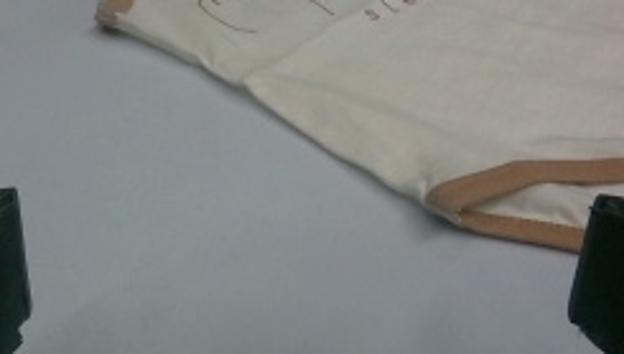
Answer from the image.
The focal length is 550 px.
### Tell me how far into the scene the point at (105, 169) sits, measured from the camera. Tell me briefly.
The point at (105, 169) sits about 7.8 in away.

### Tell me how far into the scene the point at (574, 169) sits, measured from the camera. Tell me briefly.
The point at (574, 169) sits about 8.3 in away.

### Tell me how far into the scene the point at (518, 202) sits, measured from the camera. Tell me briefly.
The point at (518, 202) sits about 7.8 in away.

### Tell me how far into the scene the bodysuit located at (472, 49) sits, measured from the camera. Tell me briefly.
The bodysuit located at (472, 49) sits about 10.6 in away.

